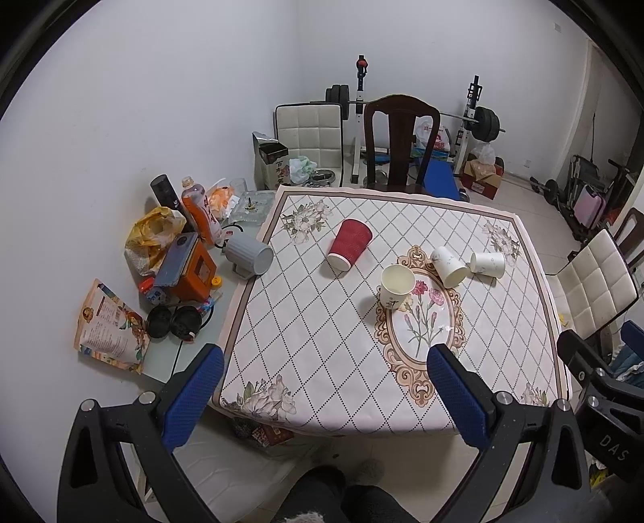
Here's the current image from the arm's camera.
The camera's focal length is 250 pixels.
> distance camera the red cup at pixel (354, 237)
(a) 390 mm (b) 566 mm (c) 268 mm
b
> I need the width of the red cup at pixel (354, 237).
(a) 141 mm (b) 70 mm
b
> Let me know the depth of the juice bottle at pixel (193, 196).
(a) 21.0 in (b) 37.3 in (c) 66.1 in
a
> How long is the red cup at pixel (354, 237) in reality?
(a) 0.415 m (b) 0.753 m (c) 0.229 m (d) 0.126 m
d
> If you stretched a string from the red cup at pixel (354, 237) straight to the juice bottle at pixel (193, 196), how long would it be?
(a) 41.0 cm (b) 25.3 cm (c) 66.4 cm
a
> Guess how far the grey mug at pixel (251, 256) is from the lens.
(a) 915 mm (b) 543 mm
b
